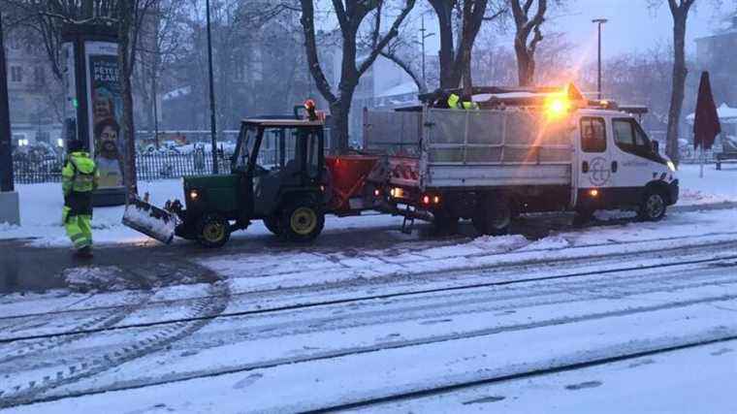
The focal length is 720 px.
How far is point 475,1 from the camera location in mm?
19078

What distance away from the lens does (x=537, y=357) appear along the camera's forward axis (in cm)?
598

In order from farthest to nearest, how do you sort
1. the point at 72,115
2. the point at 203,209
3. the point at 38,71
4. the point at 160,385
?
the point at 38,71 > the point at 72,115 > the point at 203,209 > the point at 160,385

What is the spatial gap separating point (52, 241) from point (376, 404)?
9.59 meters

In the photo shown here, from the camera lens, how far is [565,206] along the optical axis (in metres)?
14.3

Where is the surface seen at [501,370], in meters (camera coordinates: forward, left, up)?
(5.66, -1.04, -1.28)

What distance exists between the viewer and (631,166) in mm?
14734

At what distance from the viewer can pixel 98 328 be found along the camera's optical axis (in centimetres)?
712

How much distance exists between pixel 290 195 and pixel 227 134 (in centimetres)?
5854

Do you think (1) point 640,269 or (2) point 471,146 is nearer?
(1) point 640,269

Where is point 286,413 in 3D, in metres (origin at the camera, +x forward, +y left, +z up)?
(4.85, 0.55, -1.38)

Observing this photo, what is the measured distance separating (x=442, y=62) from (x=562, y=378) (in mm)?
18642

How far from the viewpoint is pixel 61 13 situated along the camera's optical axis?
24.0 metres

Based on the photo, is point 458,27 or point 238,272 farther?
point 458,27

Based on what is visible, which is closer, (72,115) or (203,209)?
(203,209)

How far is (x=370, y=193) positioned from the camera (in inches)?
527

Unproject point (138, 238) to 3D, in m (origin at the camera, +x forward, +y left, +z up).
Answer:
(13.17, 4.19, -0.58)

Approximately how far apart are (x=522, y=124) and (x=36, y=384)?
32.8ft

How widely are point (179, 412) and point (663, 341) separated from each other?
13.5 feet

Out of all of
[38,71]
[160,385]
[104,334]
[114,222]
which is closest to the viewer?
[160,385]

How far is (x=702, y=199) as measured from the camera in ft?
65.6

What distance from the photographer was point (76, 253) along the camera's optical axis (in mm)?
11531

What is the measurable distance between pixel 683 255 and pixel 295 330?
6.81m
